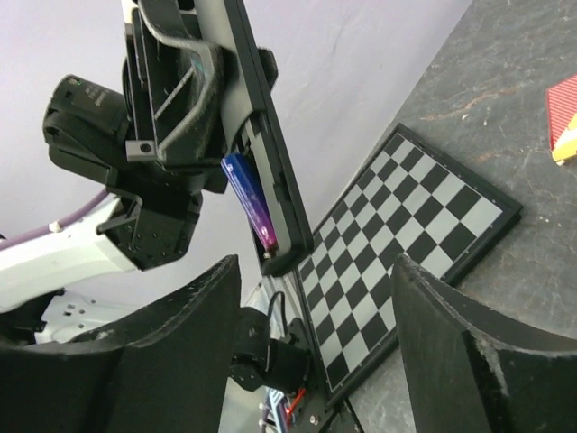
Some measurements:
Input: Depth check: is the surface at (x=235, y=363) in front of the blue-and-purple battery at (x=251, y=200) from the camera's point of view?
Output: no
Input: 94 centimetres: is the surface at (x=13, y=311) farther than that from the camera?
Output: no
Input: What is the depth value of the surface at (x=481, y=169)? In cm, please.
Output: 45.2 centimetres
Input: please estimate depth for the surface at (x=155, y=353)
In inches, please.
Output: 2.9 inches
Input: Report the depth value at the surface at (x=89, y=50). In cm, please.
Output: 63.7 centimetres
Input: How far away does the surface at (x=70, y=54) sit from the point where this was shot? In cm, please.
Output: 63.2 centimetres
